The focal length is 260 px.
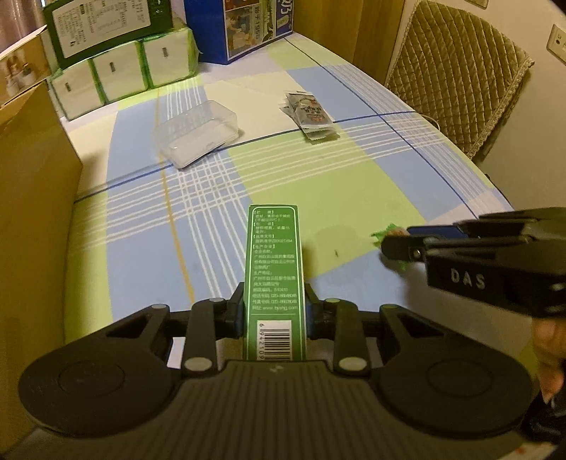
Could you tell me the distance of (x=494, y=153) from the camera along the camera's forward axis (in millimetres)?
599

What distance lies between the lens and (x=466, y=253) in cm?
10.5

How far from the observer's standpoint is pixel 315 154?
0.285 m

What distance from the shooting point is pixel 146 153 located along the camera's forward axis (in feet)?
0.930

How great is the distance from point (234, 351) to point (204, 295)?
0.051 m

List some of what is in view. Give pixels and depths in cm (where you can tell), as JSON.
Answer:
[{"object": "quilted chair", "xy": [460, 70], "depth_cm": 53.2}, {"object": "clear plastic box", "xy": [198, 136]}, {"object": "brown cardboard box", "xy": [35, 212]}, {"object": "tall green medicine box", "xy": [274, 269], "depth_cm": 13.2}, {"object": "candy", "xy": [389, 233], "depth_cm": 19.1}]

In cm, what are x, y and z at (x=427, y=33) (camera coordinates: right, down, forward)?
(47.6, -59.7, 56.1)

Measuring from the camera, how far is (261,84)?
37.9 centimetres

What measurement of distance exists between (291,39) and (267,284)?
0.632m

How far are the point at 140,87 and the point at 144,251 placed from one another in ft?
1.060

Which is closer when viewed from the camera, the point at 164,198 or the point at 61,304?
the point at 61,304

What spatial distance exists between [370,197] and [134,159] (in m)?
0.269

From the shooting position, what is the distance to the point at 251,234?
0.144 m

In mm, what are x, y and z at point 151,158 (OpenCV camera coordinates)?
(-146, -77, 277)

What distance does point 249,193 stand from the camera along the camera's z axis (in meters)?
0.250

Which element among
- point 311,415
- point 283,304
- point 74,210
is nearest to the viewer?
point 311,415

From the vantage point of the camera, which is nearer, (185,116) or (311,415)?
(311,415)

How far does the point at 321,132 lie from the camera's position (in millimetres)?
299
